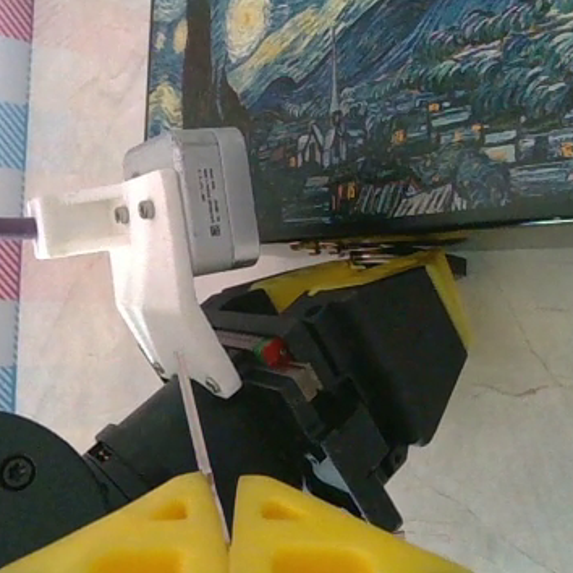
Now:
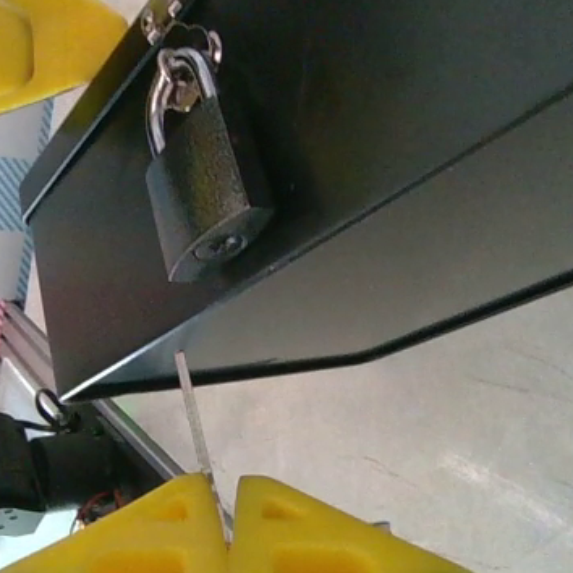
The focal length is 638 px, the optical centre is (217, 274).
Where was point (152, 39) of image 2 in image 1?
moved
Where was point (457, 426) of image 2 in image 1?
hidden
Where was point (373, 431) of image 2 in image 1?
out of view
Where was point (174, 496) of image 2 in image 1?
on the gripper
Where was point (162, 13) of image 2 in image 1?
moved
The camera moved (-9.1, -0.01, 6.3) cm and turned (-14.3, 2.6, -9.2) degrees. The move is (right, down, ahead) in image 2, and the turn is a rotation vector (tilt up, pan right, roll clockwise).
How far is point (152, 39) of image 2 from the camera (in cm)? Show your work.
Same point in image 1: it moved, so can't triangulate
Estimated depth: about 16.6 cm
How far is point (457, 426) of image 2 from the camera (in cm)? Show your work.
Same point in image 1: hidden, so can't triangulate
Estimated depth: about 29.0 cm
